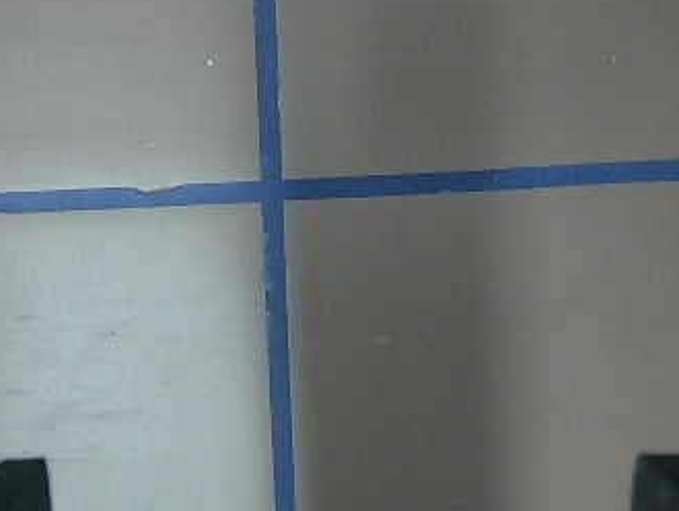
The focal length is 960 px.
Query: Is the point at x=3, y=246 less than 21 cm away from where the picture was taken? True or false?
Result: false
Query: Give an estimate of the distance between the point at x=192, y=184 and the point at x=192, y=192. Reply in plain English.
Result: I'd say 0.4 cm.
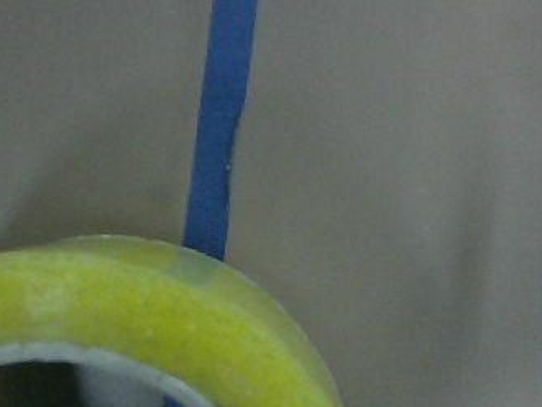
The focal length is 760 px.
Query: Is the point at x=263, y=279 less than 40 cm away from where the picture was taken? True or false?
Result: true
Query: Give an estimate of the distance between the point at x=119, y=350 and the point at x=468, y=256. Reply in plain English.
Result: I'd say 8.9 cm.
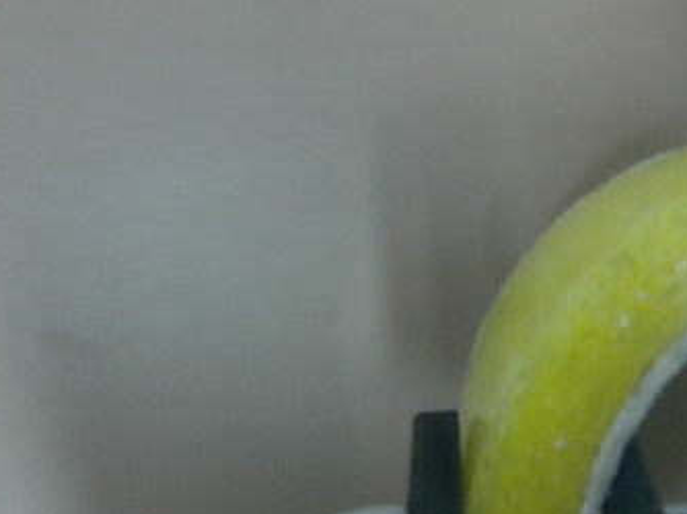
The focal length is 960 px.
Query: Is the point at x=9, y=192 less than 7 cm away from where the picture was taken? True or false?
Result: false
Query: Give an estimate of the distance between the point at x=554, y=428 and the point at x=9, y=192. Reply in plain English.
Result: I'd say 11.2 cm.
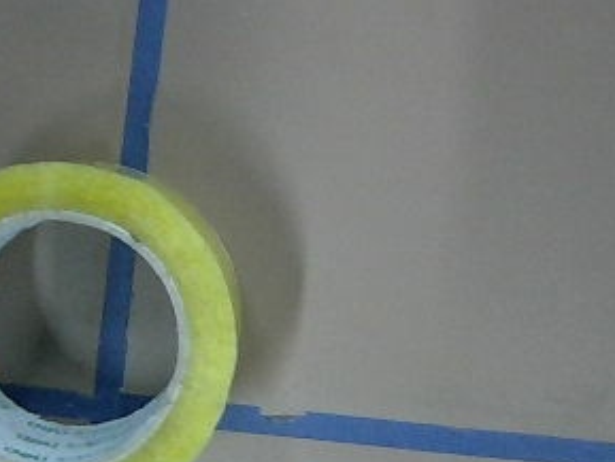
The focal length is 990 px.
Query: Is the point at x=224, y=147 less than 64 cm away from where the picture was taken? True or false?
Result: true
Query: Give an estimate of the distance between the point at x=562, y=365 and the point at x=552, y=348. Reply in plain English.
Result: I'd say 0.7 cm.
